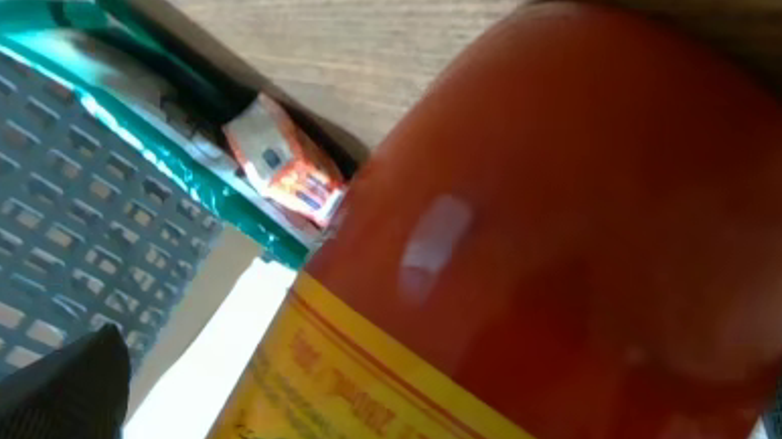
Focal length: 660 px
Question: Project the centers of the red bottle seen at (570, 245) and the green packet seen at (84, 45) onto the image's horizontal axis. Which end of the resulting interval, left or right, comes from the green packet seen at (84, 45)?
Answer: left

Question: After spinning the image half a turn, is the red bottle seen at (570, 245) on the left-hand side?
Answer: yes

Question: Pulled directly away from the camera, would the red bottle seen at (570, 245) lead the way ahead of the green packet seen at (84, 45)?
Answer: no

